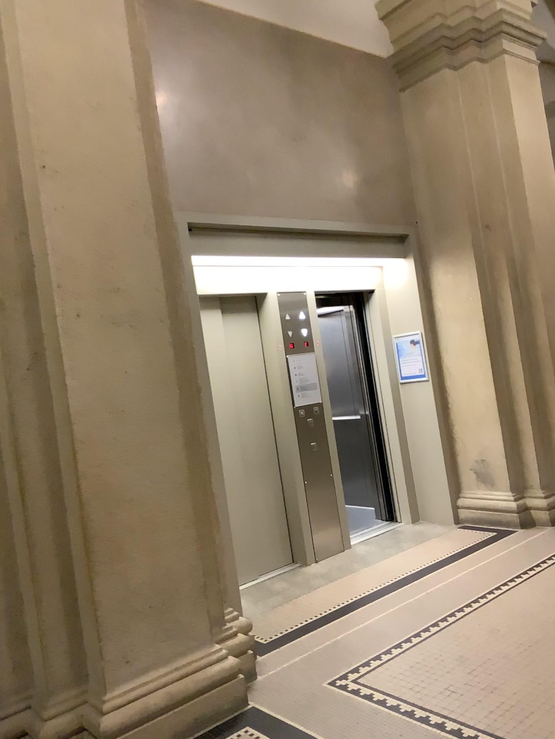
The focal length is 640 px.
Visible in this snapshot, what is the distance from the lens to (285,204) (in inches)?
190

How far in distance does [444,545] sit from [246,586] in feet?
5.25

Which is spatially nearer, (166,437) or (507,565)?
(166,437)

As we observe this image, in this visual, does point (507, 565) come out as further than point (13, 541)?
Yes

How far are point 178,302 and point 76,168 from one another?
81 cm

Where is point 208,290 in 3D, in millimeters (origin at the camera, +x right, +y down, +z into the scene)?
(-500, -566, 4560)

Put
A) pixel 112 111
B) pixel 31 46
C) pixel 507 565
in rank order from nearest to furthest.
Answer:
pixel 31 46
pixel 112 111
pixel 507 565

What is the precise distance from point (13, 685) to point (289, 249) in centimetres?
335

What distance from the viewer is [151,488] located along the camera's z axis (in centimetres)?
293

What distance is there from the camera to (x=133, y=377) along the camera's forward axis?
293cm

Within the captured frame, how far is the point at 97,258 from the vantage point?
2867mm

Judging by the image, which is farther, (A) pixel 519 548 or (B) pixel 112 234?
(A) pixel 519 548

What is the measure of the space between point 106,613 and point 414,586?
2.22 m

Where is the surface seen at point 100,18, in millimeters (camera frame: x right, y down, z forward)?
(-858, -1700, 3039)

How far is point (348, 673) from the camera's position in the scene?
10.3 feet

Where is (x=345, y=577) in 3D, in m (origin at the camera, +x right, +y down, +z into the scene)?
(0.49, 1.50, 4.59)

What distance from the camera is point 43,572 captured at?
2765mm

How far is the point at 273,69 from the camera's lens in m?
4.89

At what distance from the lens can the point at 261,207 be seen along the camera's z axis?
4.67 m

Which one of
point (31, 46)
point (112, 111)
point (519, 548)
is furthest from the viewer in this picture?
point (519, 548)

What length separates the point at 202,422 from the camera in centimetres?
344

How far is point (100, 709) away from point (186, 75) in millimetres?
3821

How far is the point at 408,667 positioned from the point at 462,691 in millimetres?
331
